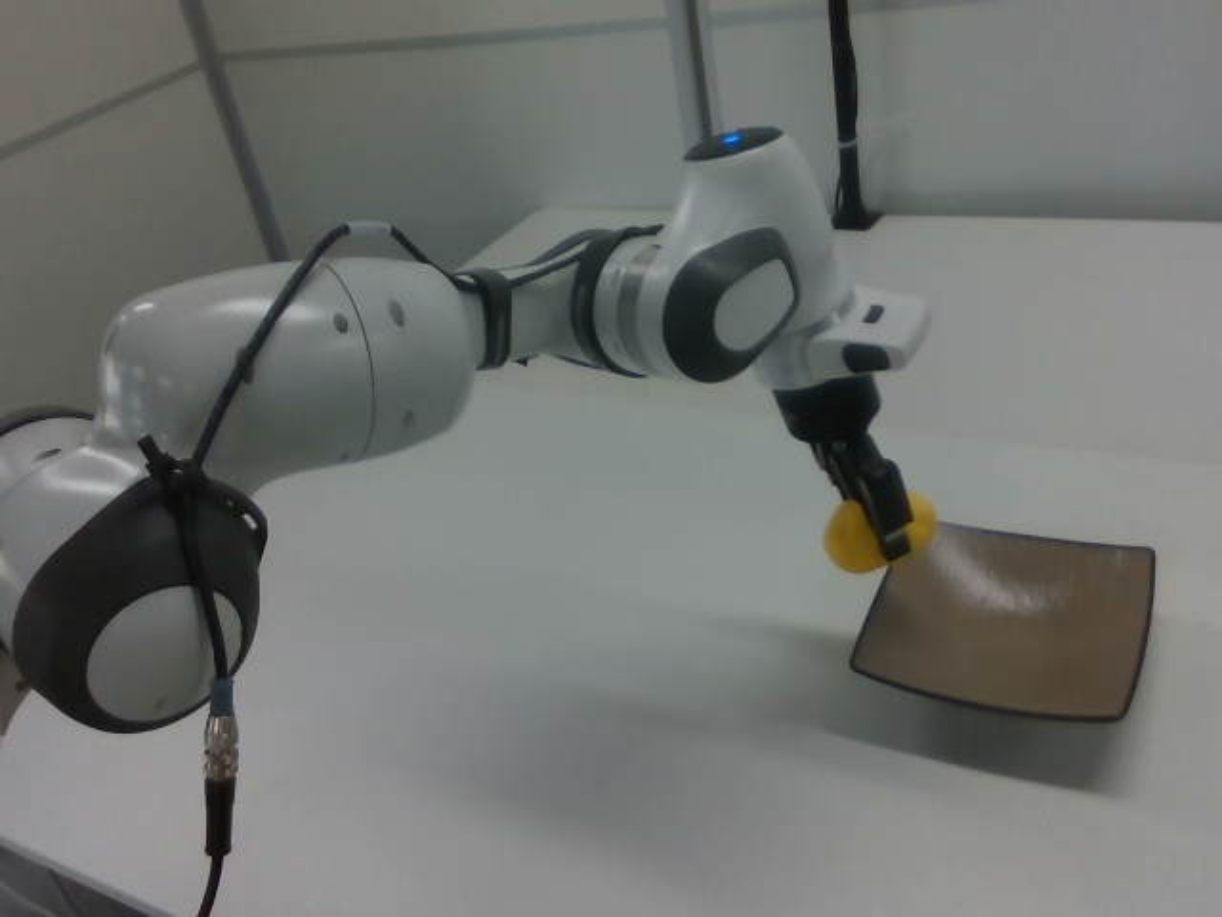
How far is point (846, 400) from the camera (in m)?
0.84
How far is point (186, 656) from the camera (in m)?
0.51
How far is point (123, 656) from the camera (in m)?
0.49
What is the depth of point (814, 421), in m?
0.85
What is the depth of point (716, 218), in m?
0.74
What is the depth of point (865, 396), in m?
0.85
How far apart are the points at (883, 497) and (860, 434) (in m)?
0.05
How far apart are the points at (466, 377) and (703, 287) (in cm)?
17.6
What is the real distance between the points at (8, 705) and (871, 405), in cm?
58.9
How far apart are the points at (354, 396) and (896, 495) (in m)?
0.44
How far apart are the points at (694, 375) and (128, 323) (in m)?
0.34
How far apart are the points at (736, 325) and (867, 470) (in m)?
0.18
